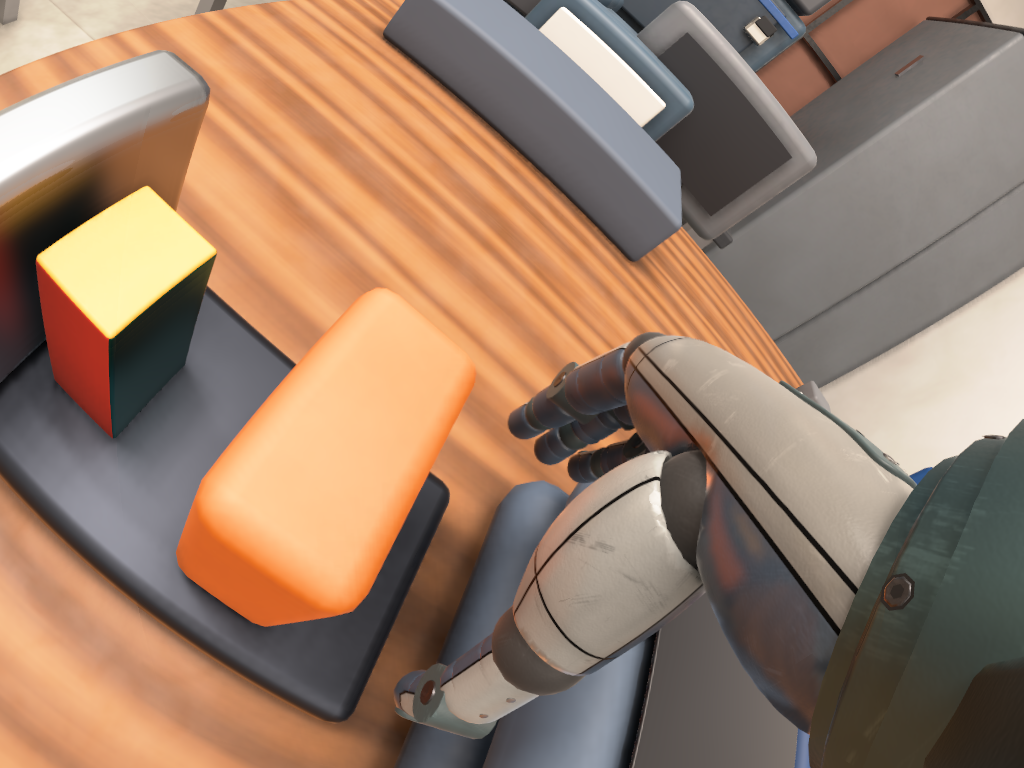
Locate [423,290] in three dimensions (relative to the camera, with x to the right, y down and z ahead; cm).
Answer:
(-6.5, -6.8, 36.2)

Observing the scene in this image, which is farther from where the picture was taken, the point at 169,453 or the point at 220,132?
the point at 220,132

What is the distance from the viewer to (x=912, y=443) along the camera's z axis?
1.31 m

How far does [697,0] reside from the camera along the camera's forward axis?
106.0 centimetres

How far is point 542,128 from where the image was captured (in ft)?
1.80

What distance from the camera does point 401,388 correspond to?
0.14 metres

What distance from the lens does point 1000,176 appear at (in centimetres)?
104.6

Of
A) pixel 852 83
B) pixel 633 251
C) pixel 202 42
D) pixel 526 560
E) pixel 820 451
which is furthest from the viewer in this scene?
pixel 852 83

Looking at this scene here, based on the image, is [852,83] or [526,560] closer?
[526,560]

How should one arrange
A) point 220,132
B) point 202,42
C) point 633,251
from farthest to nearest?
point 633,251, point 202,42, point 220,132

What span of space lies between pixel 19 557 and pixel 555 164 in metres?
0.62

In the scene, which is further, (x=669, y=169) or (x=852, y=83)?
(x=852, y=83)

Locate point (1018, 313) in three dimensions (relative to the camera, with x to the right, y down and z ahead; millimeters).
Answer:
(1797, -250, 1135)

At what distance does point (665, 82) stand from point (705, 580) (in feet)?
2.93

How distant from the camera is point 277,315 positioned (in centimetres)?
27.2

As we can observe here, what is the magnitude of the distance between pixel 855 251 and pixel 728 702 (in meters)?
1.79

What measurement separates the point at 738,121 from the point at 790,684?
102.8 cm

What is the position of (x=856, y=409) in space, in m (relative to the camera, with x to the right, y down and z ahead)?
(1.312, 0.097, 1.615)

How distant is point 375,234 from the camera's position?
35.5 centimetres

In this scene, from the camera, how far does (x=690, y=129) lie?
2.834 feet

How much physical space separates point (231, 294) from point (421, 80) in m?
0.41

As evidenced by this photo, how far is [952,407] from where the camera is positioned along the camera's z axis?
4.058 ft

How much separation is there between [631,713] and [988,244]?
6.839 feet
